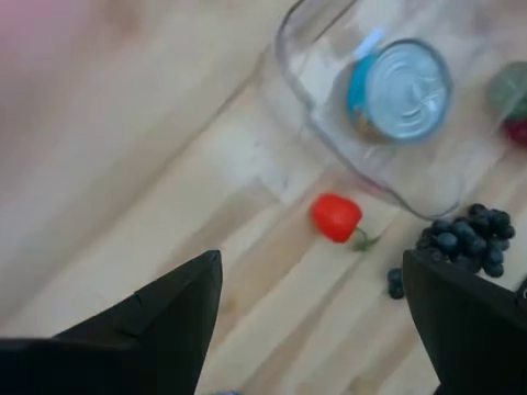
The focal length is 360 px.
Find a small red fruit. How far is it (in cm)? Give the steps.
Position in the image: (337, 215)
Opposite edges: (328, 238), (359, 207)
Size in the image = sqrt((359 - 328)**2 + (238 - 207)**2) = 44 px
Actual size ~ 3.7 cm
Depth = focal length * actual size / size in the image = 360 * 3.7 / 44 = 30.3 cm
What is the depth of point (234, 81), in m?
0.292
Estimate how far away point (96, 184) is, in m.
0.270
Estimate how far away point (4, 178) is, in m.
0.252
